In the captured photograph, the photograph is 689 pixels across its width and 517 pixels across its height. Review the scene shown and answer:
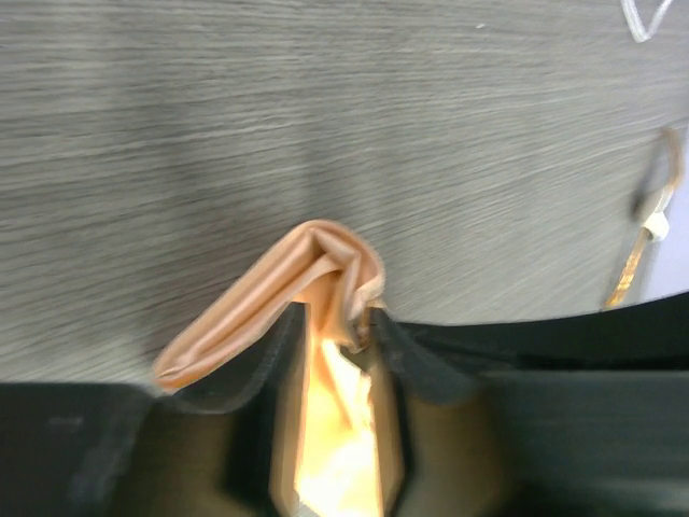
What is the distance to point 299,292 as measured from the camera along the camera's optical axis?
172 mm

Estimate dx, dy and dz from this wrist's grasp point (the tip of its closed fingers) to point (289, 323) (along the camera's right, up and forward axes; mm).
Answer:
(-13, 0, -29)

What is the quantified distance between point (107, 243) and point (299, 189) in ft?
0.241

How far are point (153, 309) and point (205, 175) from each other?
5.1cm

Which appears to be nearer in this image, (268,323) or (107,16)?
(107,16)

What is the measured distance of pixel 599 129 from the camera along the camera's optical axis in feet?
1.083

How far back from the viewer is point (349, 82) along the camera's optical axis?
172 millimetres

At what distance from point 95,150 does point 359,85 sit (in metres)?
0.103

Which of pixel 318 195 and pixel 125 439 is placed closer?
pixel 125 439

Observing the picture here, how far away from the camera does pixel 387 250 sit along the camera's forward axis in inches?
8.56

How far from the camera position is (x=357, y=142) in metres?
0.184

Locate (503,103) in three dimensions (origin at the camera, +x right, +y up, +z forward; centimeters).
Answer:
(9.1, 9.0, 24.2)

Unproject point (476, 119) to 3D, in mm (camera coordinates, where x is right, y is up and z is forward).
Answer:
(72, 78, 230)

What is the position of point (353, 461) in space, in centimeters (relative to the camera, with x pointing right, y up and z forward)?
(0.4, -10.6, 22.2)

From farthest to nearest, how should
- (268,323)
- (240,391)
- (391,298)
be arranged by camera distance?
(391,298)
(268,323)
(240,391)

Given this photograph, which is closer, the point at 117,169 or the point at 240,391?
the point at 240,391

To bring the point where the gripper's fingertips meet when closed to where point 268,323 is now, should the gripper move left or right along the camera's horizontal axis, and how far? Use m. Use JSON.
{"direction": "left", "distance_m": 0.028}

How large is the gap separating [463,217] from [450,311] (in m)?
0.063

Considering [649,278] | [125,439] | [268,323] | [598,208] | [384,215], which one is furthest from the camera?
[649,278]

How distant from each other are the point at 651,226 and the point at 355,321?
0.466 meters

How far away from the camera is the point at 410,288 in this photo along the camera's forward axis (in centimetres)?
24.0

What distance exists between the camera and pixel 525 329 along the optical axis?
13.9 centimetres

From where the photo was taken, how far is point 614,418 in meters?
0.033

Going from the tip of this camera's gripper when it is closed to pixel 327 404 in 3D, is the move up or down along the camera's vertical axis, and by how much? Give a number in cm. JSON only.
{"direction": "down", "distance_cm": 5.0}

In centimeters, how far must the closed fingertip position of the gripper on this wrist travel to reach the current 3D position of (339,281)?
1.8

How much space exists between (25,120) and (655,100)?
0.474m

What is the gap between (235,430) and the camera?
0.050m
